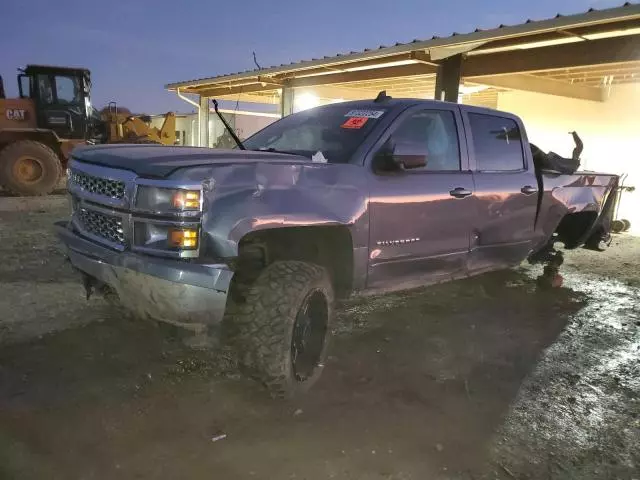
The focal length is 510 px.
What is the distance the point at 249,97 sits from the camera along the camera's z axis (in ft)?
63.0

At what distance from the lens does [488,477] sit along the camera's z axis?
2389 millimetres

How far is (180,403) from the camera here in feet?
9.62

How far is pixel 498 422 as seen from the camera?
2902 millimetres

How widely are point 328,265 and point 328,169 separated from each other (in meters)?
0.68

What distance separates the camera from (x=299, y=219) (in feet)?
9.35

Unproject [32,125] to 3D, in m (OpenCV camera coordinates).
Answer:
(-6.84, -2.72, 12.05)

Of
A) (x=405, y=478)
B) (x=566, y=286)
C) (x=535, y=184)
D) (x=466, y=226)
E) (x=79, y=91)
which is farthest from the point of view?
(x=79, y=91)

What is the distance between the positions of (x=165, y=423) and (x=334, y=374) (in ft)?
3.84

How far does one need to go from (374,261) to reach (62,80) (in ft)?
38.3

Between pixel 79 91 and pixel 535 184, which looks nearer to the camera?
pixel 535 184

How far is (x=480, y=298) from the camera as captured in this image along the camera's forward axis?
5.48m

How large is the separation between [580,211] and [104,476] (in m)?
5.21

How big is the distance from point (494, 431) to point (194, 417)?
1657 millimetres

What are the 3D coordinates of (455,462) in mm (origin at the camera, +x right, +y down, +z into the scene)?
(669, 1098, 2502)

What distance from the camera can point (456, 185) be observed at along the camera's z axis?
3.88 metres

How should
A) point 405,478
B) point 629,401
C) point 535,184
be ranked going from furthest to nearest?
point 535,184 > point 629,401 > point 405,478

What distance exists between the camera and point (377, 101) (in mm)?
3906

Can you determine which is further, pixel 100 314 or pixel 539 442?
pixel 100 314

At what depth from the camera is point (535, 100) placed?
14.8m

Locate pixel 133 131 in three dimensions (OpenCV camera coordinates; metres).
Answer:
(-5.25, -3.06, 14.28)

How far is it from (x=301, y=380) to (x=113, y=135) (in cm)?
1269

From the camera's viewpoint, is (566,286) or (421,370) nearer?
(421,370)
